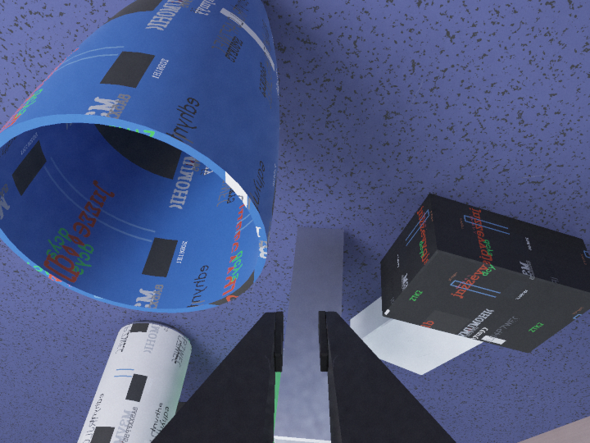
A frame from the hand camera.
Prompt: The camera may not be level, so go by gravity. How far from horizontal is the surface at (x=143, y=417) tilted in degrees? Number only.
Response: 90

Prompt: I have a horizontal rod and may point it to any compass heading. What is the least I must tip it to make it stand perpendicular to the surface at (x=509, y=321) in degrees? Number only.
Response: 90

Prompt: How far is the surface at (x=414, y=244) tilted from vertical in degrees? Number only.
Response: 0

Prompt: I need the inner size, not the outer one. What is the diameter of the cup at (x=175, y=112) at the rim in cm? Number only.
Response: 6.2

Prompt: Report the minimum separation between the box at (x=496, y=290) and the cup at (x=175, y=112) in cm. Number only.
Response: 9.4

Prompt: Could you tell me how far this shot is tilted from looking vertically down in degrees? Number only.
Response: 47

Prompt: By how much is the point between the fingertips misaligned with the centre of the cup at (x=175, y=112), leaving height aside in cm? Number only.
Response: 4.7

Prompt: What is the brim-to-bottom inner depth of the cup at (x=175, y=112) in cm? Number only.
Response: 10.3

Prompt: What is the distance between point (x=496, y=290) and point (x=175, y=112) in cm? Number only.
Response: 18.3

